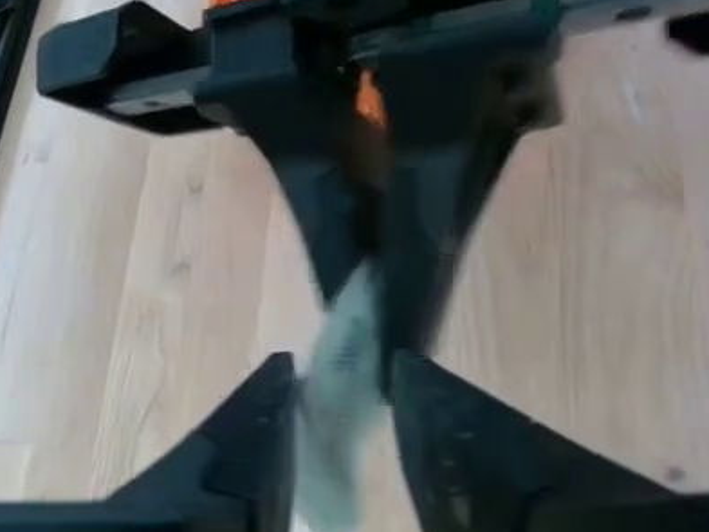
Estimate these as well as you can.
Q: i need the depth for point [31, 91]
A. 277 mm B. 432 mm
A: B. 432 mm
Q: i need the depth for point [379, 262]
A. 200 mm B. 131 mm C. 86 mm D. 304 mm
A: B. 131 mm
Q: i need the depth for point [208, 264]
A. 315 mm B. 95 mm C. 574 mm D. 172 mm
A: A. 315 mm
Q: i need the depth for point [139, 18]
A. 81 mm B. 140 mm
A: B. 140 mm
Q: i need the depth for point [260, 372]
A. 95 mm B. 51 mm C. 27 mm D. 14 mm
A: A. 95 mm
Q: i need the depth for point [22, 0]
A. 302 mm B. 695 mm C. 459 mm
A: C. 459 mm
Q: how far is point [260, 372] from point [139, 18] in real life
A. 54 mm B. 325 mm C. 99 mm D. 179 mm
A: C. 99 mm
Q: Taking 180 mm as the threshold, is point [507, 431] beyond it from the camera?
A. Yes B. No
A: B. No
